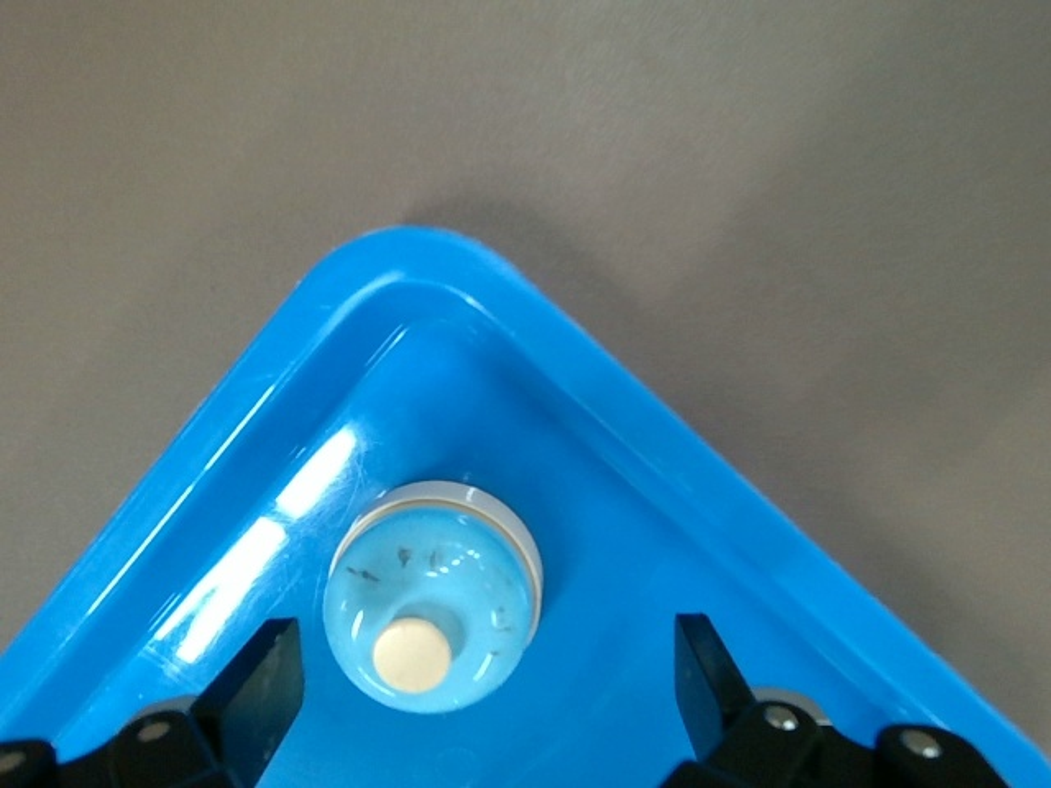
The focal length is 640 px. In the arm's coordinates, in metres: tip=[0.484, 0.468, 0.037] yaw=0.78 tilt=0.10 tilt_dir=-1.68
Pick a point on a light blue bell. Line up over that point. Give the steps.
Light blue bell: pixel (432, 611)
Spot straight below the gripper: (487, 626)
Offset right in the picture ≈ -0.014 m
Offset up in the picture ≈ 0.006 m
Picture right, in the arm's axes = (cos(yaw), sin(yaw)) = (cos(0.78), sin(0.78)) = (0.711, 0.703)
Picture up, in the arm's axes = (-sin(yaw), cos(yaw)) = (-0.703, 0.711)
Move = offset right × picture right + offset up × picture up = -0.014 × (0.711, 0.703) + 0.006 × (-0.703, 0.711) = (-0.014, -0.006) m
Target = tip + move = (0.484, 0.468) + (-0.014, -0.006) = (0.470, 0.462) m
Distance to move = √((-0.014)² + (-0.006)²) = 0.015 m
Already lined up (within 0.02 m)? 0.015 < 0.02, so yes
